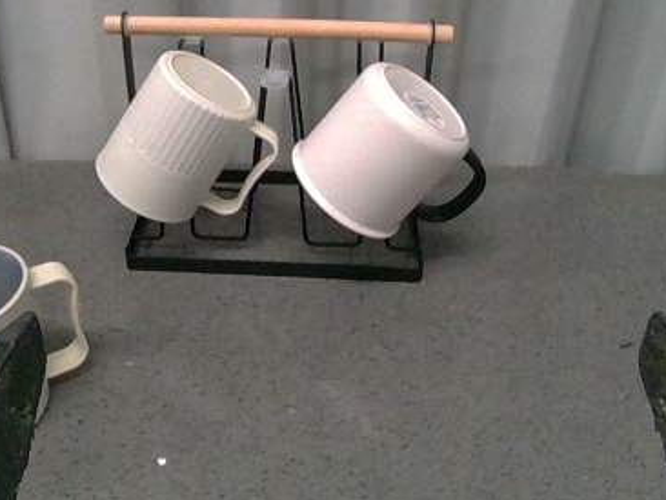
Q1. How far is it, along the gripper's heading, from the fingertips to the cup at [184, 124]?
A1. roughly 34.7 centimeters

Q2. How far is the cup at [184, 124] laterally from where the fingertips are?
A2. 6.4 centimeters to the left

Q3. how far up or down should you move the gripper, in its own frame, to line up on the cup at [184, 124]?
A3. 14.2 centimeters down

